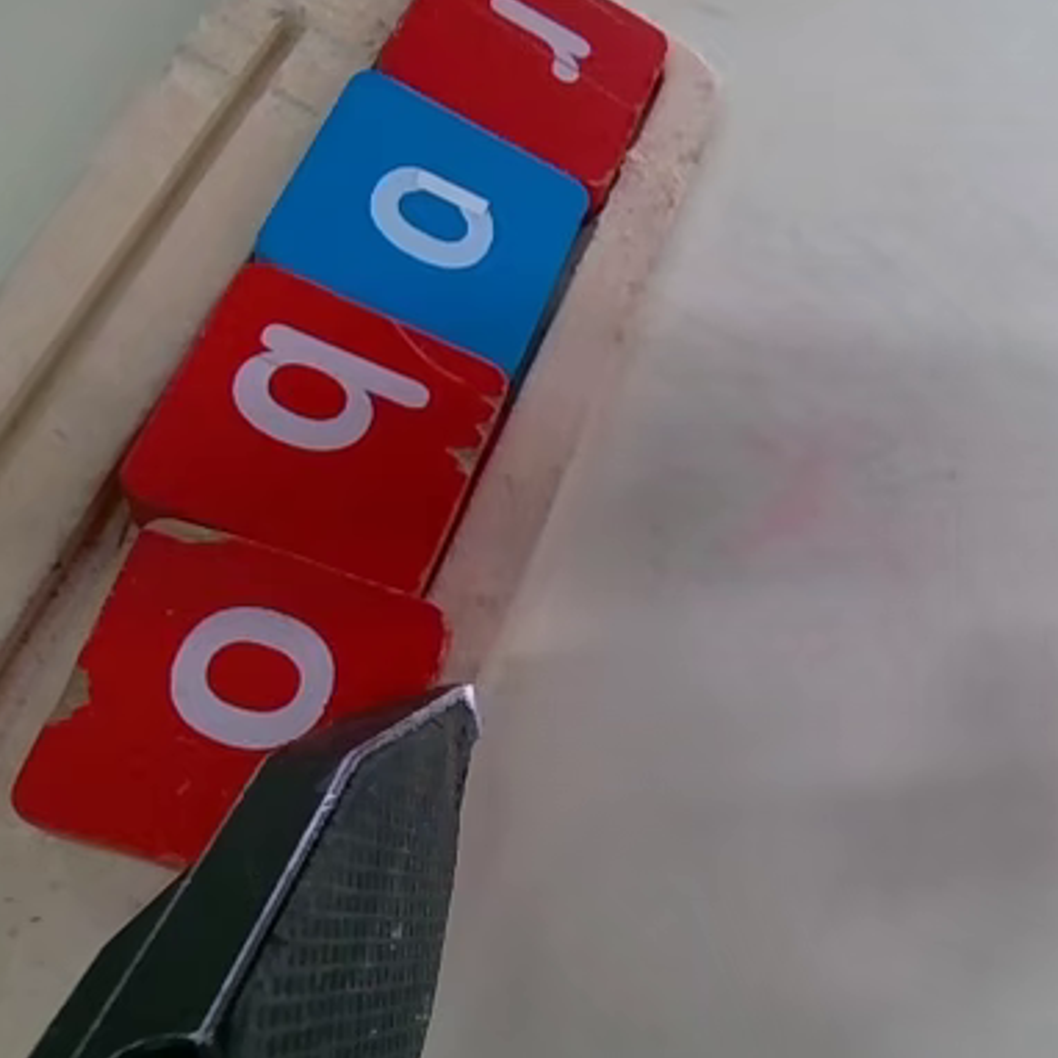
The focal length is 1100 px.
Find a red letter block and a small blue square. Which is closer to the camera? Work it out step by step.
Red letter block: at (228, 649), depth ≈ 10.3 cm
Small blue square: at (414, 214), depth ≈ 12.7 cm
Compare the depths: 10.3 < 12.7
Closer to the camera: red letter block
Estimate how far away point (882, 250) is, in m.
0.17
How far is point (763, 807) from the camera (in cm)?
12.8
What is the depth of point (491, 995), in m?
0.11
